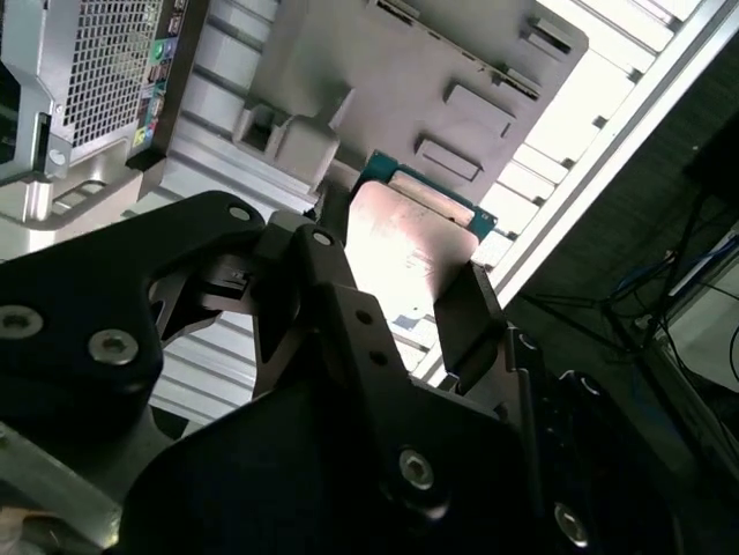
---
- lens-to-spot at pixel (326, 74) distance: 36.0 cm
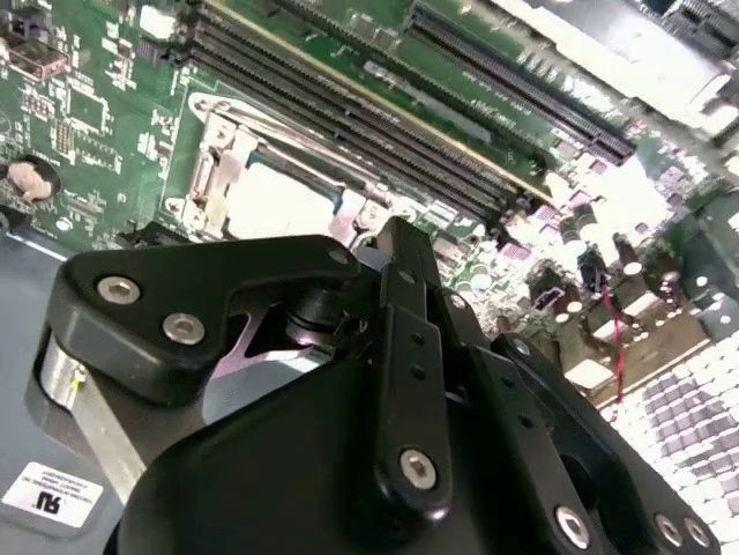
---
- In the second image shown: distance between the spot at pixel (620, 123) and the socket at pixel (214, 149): 15.8 cm
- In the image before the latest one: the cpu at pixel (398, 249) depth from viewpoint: 14.9 cm
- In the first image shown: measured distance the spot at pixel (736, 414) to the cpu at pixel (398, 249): 192.0 cm
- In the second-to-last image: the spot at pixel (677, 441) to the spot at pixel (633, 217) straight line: 100.6 cm
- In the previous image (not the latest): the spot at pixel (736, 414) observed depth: 153.4 cm
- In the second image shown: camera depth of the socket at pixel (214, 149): 19.3 cm
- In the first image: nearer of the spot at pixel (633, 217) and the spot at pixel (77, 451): The spot at pixel (77, 451)
